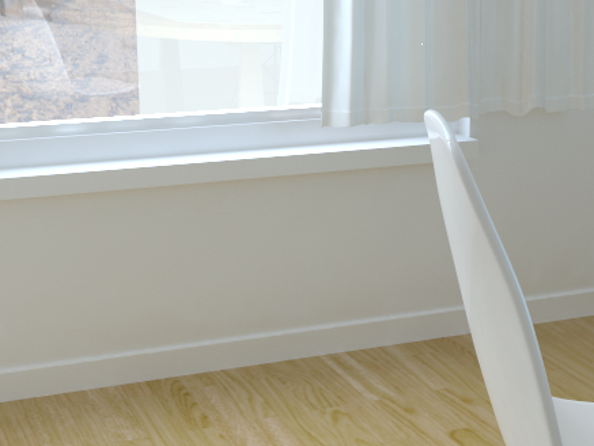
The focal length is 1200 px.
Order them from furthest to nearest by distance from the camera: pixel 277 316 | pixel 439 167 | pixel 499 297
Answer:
pixel 277 316 > pixel 439 167 > pixel 499 297

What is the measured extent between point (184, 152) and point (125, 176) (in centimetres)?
20

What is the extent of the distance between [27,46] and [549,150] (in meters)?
1.40

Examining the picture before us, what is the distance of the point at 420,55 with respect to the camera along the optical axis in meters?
2.90

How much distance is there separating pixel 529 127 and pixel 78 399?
137 centimetres

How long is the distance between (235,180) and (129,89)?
335mm

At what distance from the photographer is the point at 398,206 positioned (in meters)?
3.12

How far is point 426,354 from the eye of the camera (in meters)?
3.13

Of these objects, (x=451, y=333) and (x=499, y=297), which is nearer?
(x=499, y=297)

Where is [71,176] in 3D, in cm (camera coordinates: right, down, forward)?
(-51, -11, 274)

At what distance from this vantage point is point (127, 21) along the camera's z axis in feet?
9.35

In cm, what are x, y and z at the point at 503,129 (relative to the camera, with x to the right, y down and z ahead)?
(55, -25, 318)

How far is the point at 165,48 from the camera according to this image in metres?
2.90

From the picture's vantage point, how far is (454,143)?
1.22 meters

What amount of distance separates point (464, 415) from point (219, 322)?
0.66 metres

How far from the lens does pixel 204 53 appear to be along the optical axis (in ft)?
9.63

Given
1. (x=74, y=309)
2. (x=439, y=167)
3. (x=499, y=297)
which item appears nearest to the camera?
(x=499, y=297)

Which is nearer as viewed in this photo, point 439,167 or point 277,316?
point 439,167

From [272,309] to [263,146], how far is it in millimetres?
415

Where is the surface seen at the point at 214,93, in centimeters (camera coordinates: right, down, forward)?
(-20, -32, 297)

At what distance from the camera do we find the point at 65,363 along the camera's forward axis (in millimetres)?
2884

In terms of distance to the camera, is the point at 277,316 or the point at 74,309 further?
the point at 277,316

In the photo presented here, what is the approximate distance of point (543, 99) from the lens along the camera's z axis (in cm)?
307
